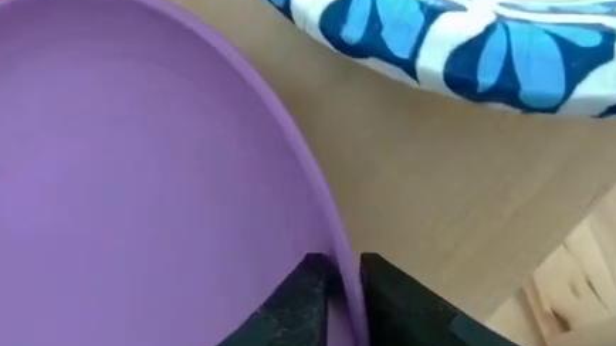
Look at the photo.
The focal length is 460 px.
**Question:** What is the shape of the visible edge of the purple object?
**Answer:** A smooth, rounded curve

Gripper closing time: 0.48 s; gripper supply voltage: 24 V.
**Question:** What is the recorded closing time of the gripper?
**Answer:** The recorded closing time of the gripper is 0.48 s.

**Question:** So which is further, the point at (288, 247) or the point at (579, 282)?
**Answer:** the point at (579, 282)

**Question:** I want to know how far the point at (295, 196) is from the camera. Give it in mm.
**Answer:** about 113 mm

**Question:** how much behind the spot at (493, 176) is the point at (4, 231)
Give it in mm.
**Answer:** about 37 mm

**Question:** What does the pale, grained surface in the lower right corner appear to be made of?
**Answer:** It appears to be made of wood.

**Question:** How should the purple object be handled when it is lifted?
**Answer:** It should be gripped firmly at its rim and kept steady so that it does not slip.

